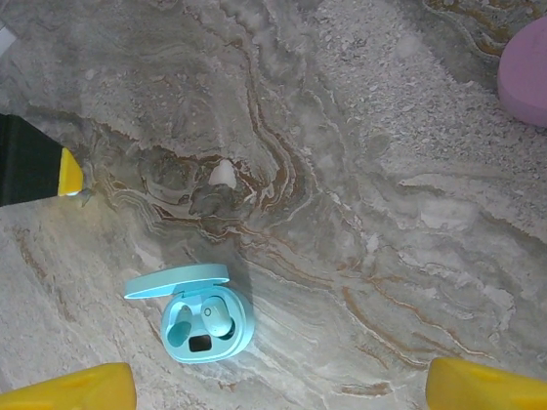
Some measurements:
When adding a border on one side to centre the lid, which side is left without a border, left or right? right
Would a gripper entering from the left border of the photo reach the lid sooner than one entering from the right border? yes
